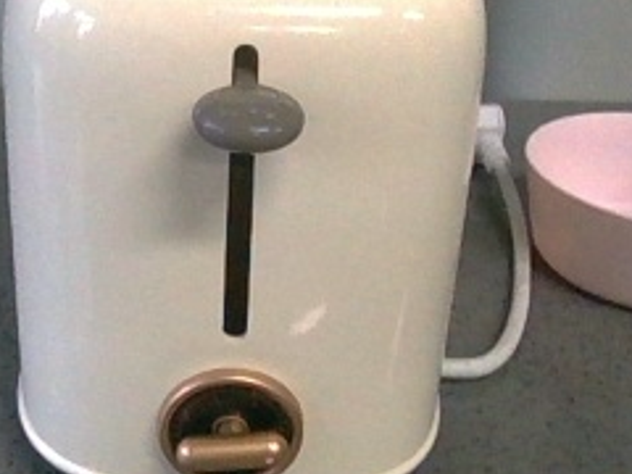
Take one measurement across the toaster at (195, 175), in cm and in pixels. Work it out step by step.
Physical span ≈ 11.6 cm
Edge pixels: (9, 175), (467, 175)
Apparent span = 467 − 9 = 458 px
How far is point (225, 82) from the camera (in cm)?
24.0
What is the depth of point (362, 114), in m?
0.24
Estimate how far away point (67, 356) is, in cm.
28.2
